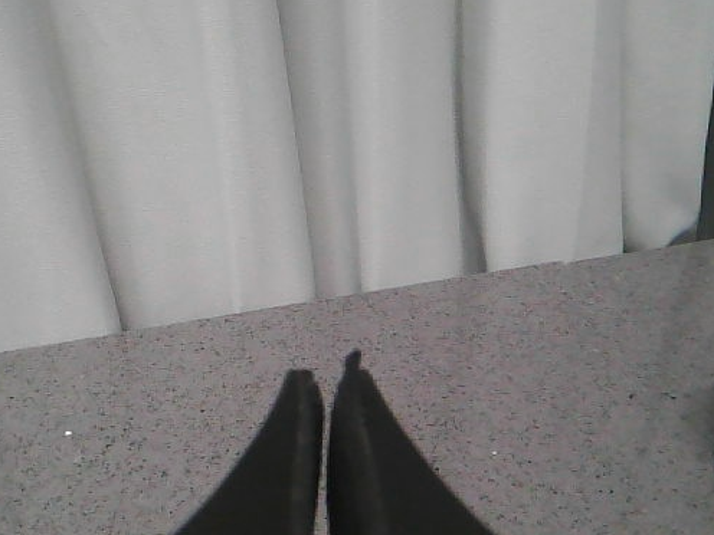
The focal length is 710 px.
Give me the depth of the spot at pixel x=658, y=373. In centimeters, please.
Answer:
50.6
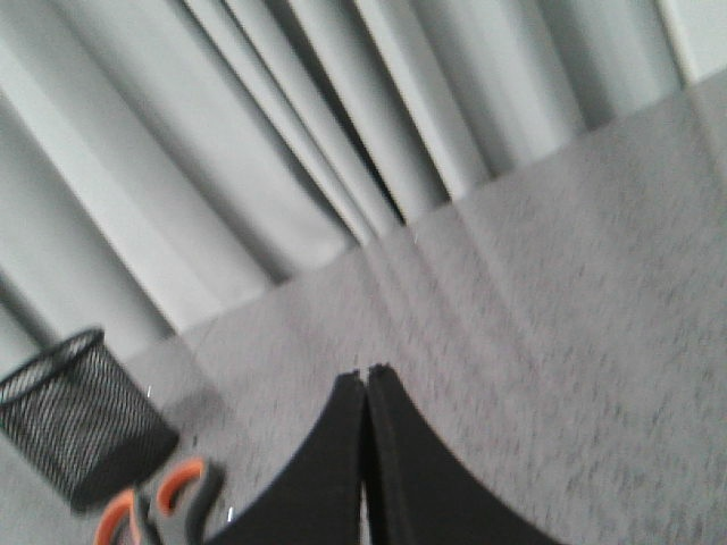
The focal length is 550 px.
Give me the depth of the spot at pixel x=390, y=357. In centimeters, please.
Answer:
35.6
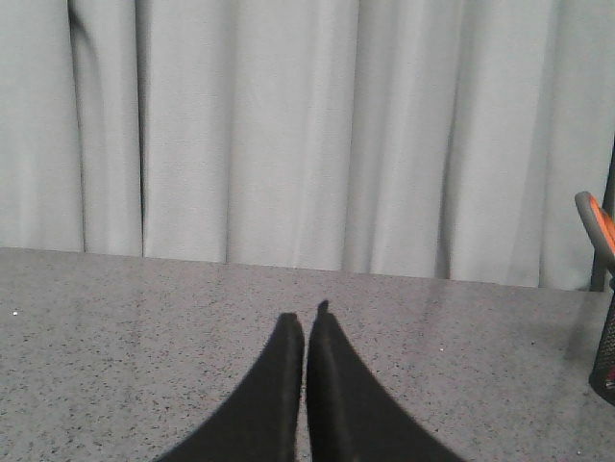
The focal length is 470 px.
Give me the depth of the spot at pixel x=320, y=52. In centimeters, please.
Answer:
56.8
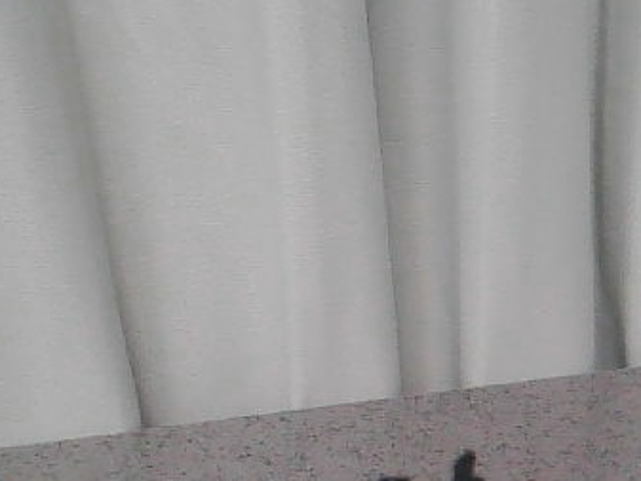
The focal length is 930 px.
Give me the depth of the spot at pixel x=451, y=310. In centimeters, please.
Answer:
59.7
